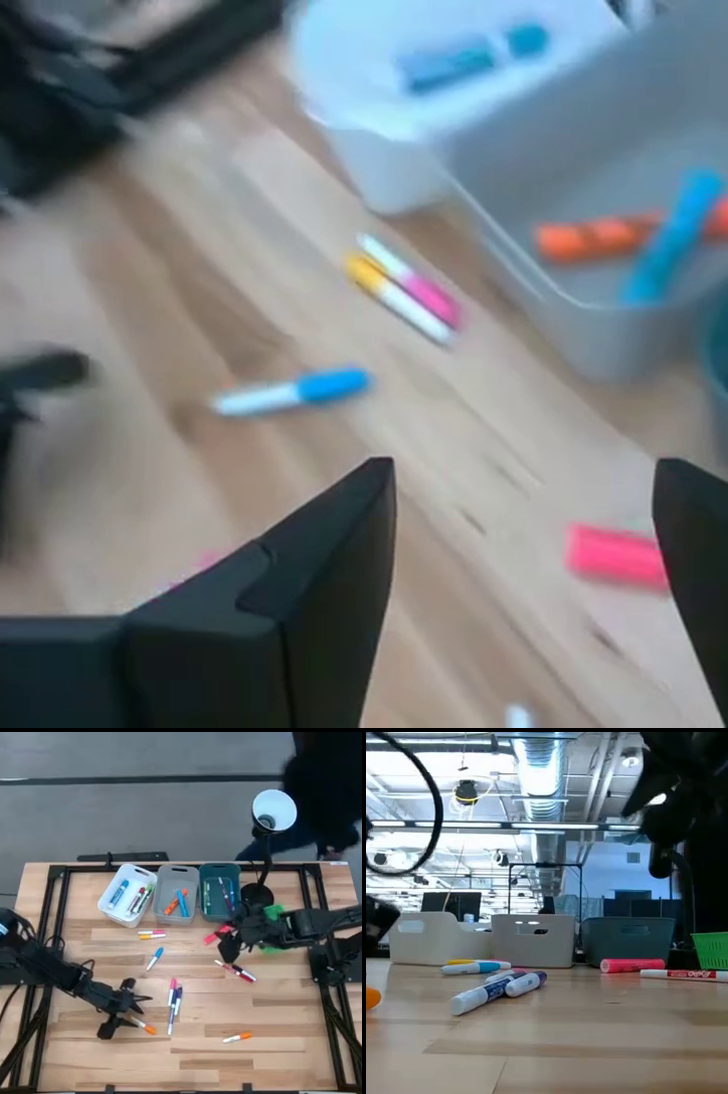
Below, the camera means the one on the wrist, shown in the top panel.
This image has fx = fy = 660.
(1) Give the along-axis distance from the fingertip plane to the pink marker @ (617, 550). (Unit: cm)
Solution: 13.1 cm
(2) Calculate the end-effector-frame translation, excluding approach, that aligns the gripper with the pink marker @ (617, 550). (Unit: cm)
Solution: right: 5.3 cm and down: 11.0 cm
